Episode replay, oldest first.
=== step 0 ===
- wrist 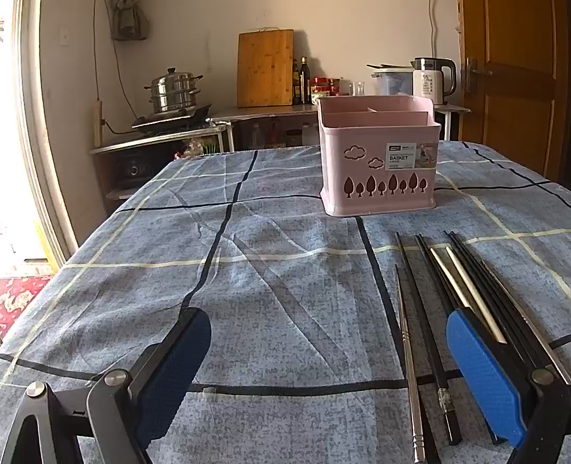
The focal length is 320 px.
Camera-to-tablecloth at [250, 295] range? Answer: 265 mm
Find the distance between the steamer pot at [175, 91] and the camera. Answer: 1403 mm
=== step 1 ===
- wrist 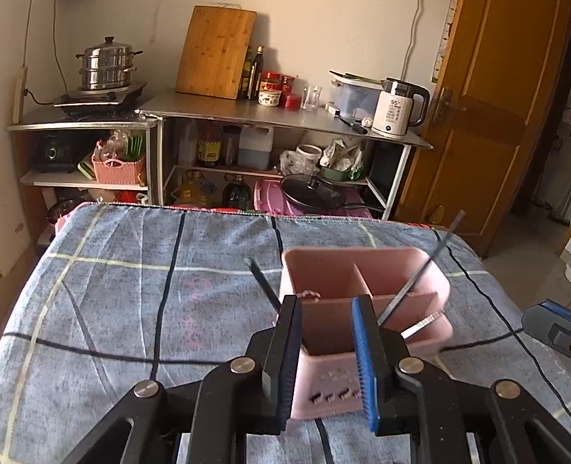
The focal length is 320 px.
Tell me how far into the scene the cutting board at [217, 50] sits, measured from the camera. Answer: 1295 mm
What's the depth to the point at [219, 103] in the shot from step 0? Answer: 1724 mm
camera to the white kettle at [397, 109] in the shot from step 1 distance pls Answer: 1148 mm
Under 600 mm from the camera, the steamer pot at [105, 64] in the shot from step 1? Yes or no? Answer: no
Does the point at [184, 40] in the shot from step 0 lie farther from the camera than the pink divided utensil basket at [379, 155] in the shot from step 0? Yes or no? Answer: yes
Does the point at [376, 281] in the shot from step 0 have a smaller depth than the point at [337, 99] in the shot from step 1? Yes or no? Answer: yes
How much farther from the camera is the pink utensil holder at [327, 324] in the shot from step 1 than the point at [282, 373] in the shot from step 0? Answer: 72 mm
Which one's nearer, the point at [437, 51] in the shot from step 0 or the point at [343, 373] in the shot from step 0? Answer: the point at [343, 373] in the shot from step 0
